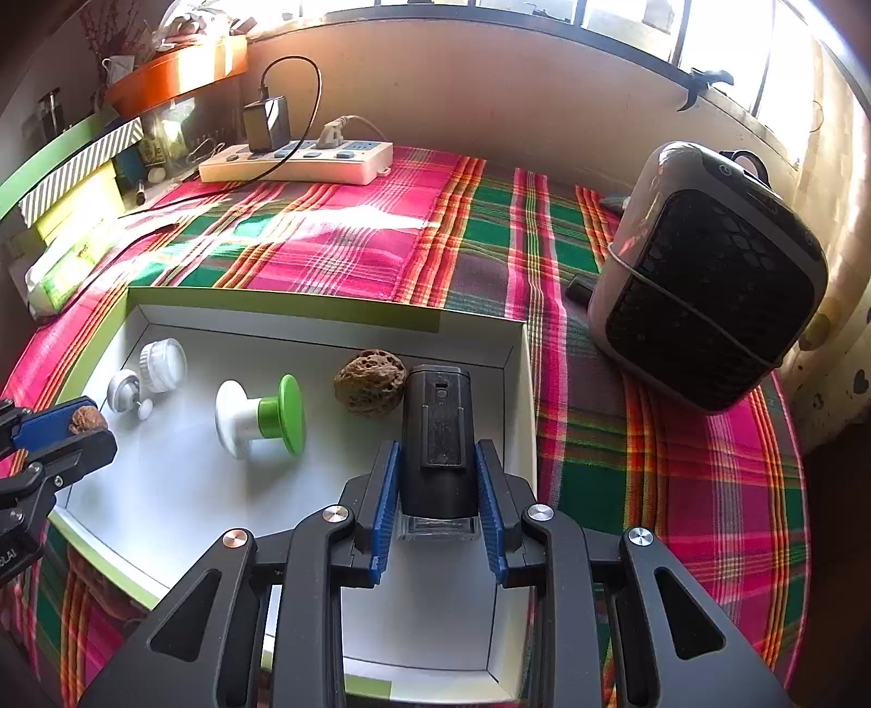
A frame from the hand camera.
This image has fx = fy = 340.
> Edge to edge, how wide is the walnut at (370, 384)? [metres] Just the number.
0.029
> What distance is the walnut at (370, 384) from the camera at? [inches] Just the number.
5.0
